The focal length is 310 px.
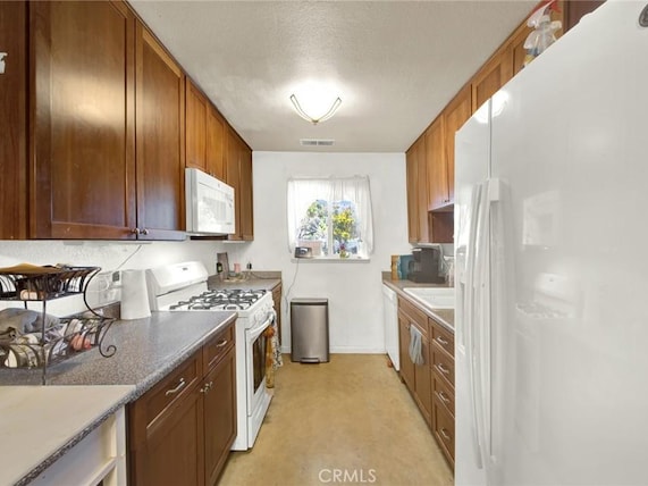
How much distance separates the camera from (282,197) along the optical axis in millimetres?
3774

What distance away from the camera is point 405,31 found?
5.22 ft

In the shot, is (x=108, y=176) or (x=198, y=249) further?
(x=198, y=249)

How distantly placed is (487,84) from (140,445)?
2.39 m

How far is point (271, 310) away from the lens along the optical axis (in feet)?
8.64

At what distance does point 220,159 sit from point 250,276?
5.06ft

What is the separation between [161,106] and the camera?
172 centimetres

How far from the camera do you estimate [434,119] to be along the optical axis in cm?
275

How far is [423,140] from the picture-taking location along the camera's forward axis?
3.07 metres

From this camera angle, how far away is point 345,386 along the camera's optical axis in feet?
9.49

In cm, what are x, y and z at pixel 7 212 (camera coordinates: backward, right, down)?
(-95, -95, -9)

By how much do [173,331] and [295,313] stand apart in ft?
6.61

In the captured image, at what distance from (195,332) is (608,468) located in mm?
1476

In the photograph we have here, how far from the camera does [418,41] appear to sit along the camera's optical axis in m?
1.67

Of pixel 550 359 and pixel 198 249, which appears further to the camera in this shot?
pixel 198 249

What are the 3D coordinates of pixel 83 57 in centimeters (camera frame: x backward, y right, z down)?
(-115, -88, -68)

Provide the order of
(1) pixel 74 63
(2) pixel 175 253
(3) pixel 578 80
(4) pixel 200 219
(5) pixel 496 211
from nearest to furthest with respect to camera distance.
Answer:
(3) pixel 578 80 → (5) pixel 496 211 → (1) pixel 74 63 → (4) pixel 200 219 → (2) pixel 175 253

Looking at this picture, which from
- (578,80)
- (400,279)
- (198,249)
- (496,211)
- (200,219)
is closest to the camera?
(578,80)

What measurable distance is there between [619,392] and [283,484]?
1.80 meters

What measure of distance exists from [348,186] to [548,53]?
305 cm

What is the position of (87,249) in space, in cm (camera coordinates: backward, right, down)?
(-159, -119, 3)

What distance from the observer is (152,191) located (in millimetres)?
1617

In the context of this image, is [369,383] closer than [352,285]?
Yes
